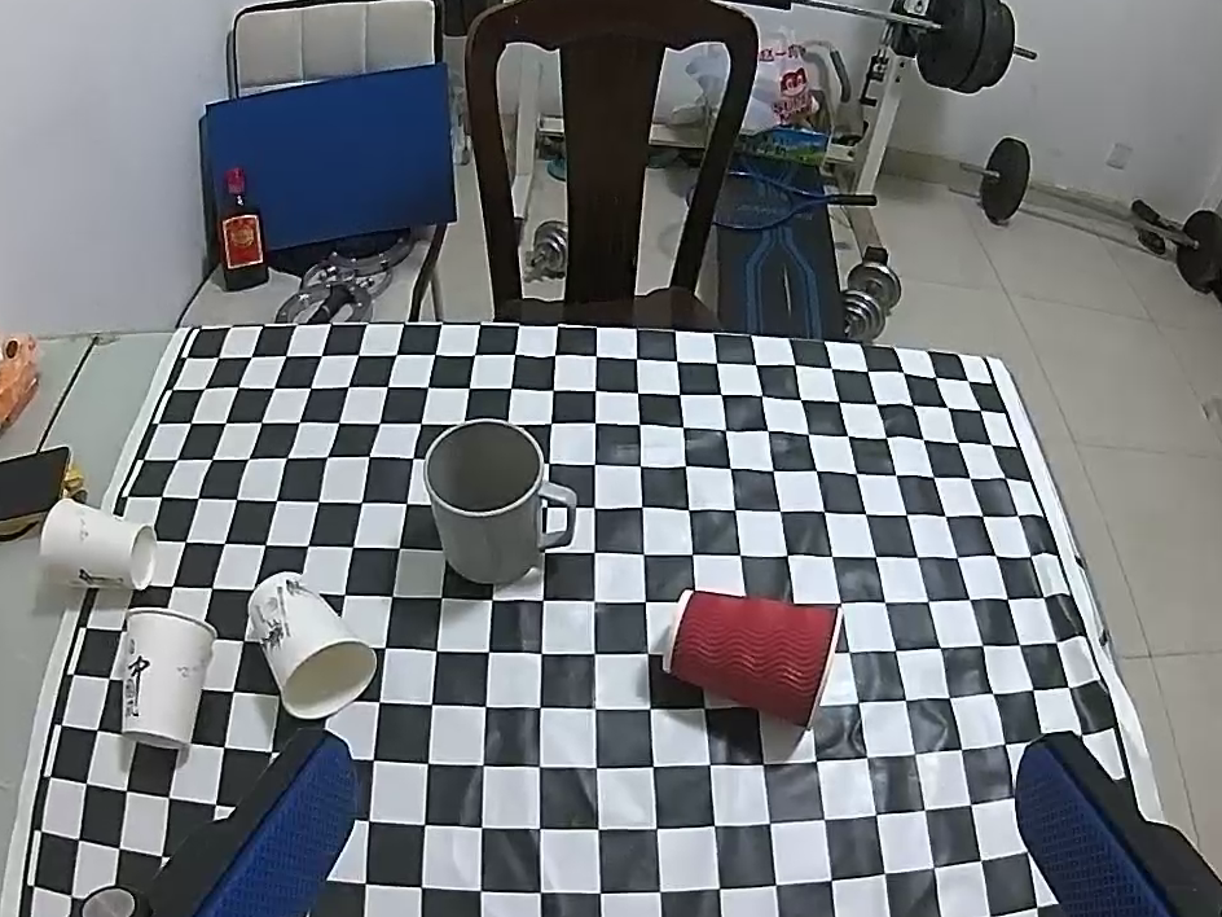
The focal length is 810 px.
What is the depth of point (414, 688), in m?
0.618
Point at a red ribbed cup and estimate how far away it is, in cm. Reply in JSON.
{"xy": [765, 656], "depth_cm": 58.7}
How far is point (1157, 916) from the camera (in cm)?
6.0
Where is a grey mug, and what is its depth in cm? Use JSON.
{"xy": [484, 468], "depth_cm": 67.3}
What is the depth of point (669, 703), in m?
0.636
